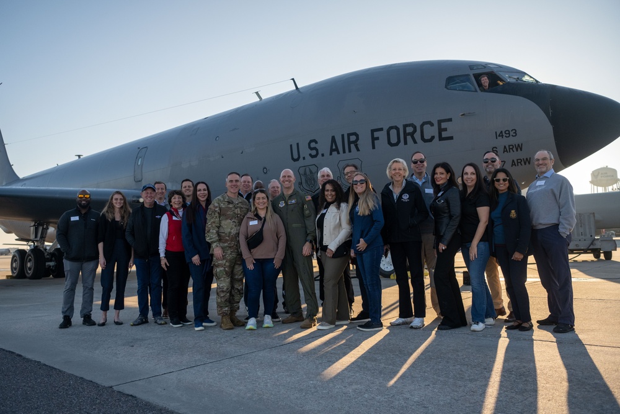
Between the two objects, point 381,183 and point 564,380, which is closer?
point 564,380

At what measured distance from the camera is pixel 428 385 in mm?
3182

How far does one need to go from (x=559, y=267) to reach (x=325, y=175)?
2786mm

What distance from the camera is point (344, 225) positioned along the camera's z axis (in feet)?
17.9

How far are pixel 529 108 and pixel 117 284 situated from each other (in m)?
6.87

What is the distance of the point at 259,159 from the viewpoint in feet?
34.6

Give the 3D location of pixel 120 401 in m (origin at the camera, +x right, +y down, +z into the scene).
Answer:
(-1.20, 1.23, 3.07)

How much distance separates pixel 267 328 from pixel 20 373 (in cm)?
247

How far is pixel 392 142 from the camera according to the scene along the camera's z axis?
8.79 m

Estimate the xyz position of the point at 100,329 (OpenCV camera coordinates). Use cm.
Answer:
(-250, 147, 579)

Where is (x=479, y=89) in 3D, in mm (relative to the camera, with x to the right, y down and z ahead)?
(2988, -2076, 8539)

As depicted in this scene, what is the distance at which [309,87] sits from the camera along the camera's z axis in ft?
35.3

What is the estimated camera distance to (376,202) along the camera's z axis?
207 inches

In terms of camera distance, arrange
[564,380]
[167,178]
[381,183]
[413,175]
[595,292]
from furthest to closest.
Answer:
[167,178] > [381,183] > [595,292] > [413,175] > [564,380]

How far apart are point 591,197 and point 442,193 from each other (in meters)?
38.0

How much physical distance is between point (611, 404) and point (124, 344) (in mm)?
4152

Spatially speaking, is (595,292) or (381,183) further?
(381,183)

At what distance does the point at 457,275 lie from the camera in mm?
10836

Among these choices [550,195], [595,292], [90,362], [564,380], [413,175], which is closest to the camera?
[564,380]

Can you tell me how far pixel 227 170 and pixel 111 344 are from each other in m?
6.72

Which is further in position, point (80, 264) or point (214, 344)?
point (80, 264)

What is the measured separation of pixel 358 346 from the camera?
4367 millimetres

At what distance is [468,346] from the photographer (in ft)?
13.8
